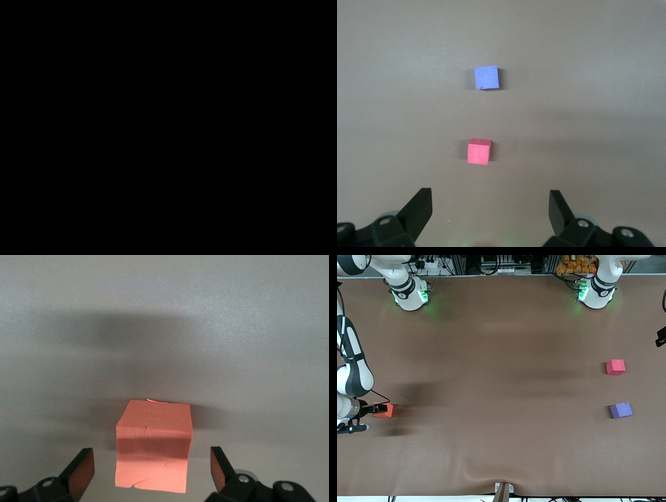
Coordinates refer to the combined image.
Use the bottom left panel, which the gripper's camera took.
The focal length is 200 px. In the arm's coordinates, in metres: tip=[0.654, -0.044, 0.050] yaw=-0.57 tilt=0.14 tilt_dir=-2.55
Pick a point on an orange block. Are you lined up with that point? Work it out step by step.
Orange block: at (153, 454)
Where the gripper would land: (152, 451)
Error right in the image ≈ 0.001 m
Error up in the image ≈ -0.001 m
Image right, in the arm's axes = (cos(yaw), sin(yaw)) = (cos(-0.57), sin(-0.57)) = (0.842, -0.540)
Image up, in the arm's axes = (-sin(yaw), cos(yaw)) = (0.540, 0.842)
Move = error right × image right + error up × image up = 0.001 × (0.842, -0.540) + (-0.001) × (0.540, 0.842) = (0.000, -0.001) m
Target = tip + move = (0.654, -0.044) + (0.000, -0.001) = (0.654, -0.045) m
Length of the move = √(0.000² + (-0.001)²) = 0.001 m
Lined up (within 0.02 m)? 0.001 < 0.02, so yes
